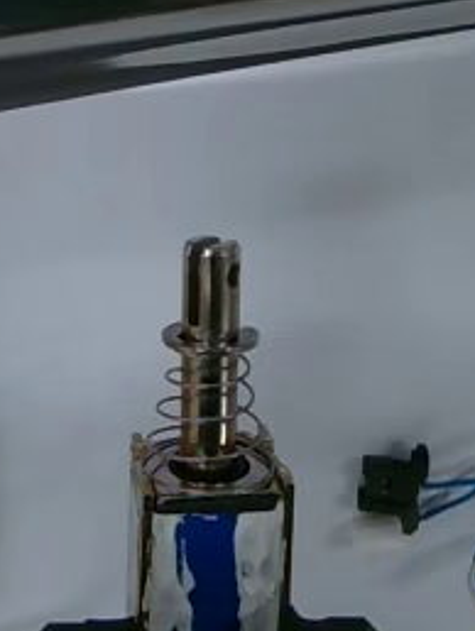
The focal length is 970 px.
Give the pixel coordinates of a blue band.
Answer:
(211, 524)

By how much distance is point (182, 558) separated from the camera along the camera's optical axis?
0.343 feet

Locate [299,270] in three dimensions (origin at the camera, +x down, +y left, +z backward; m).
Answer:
(-0.007, -0.009, -0.145)

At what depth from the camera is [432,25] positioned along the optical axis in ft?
0.437

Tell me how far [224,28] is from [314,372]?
0.061m

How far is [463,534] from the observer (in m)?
0.170

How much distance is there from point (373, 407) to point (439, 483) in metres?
0.019

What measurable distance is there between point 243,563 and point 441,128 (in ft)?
0.230

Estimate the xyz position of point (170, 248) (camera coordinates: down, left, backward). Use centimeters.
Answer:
(-1.0, 1.0, -13.9)

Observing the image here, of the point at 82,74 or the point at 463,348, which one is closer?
the point at 82,74

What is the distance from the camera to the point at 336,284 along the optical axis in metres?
0.147

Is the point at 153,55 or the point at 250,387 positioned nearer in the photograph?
the point at 153,55

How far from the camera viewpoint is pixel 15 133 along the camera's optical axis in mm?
128

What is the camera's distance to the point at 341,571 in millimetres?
169

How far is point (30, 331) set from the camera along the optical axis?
14.0 cm

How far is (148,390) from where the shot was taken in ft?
0.485

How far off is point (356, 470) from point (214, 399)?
6.2cm
